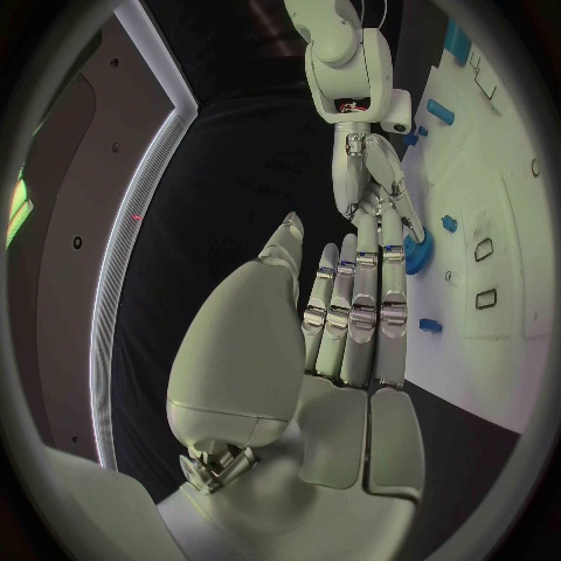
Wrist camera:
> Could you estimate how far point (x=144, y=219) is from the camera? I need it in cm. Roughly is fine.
84
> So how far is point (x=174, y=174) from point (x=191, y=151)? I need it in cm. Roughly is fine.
18
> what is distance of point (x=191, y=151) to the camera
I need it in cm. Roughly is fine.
87
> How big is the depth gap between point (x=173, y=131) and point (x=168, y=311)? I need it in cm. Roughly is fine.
18
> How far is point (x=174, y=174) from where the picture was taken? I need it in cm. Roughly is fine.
85
